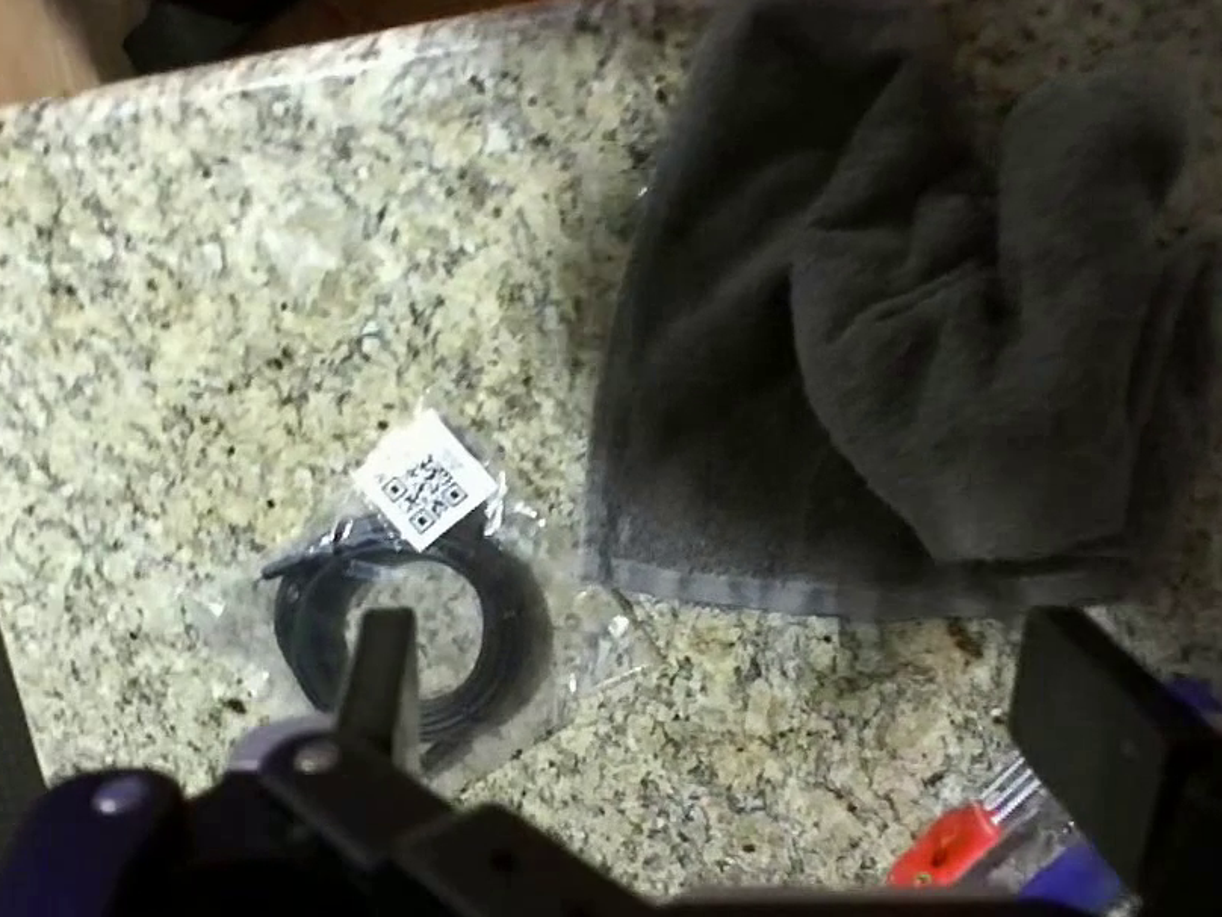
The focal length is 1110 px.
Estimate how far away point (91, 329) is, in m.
0.56
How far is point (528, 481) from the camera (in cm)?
54.6
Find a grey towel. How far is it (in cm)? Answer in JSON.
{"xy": [905, 333], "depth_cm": 41.5}
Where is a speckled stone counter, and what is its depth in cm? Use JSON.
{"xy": [179, 348], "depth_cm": 55.3}
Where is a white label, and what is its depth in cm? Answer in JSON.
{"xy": [424, 483], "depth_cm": 53.8}
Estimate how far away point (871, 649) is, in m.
0.55
